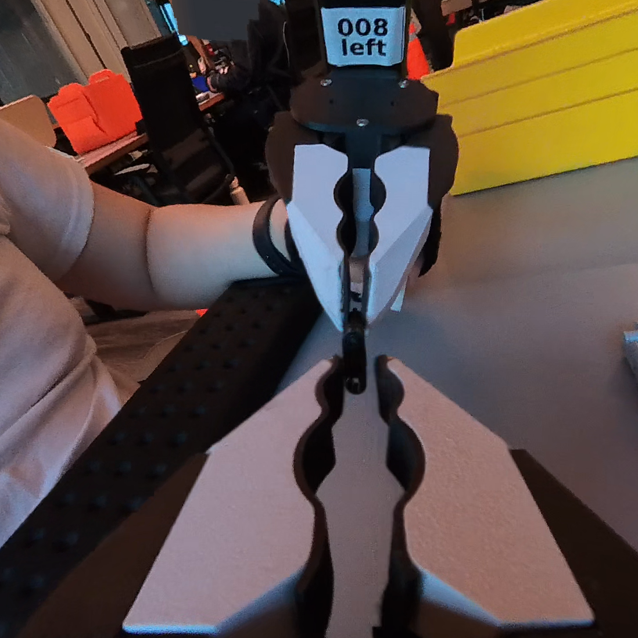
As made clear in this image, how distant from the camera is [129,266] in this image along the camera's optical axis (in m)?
0.455

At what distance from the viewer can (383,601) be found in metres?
0.155

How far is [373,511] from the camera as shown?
0.625 ft

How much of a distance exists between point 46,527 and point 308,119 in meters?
0.236

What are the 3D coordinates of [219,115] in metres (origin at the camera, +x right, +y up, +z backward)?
(-0.627, 1.311, -3.558)

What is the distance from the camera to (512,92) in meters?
0.386

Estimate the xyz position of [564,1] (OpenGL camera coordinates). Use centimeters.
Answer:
(24.9, 30.7, -50.5)

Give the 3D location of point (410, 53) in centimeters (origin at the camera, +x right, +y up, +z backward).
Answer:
(60.3, 158.4, -319.1)

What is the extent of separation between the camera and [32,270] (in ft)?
1.166

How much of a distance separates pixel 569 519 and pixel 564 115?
1.299 feet

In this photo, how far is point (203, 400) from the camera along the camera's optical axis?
0.281 m

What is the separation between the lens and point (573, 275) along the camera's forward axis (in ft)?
0.922

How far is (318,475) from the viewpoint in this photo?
10.3 cm

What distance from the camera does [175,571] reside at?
68 millimetres
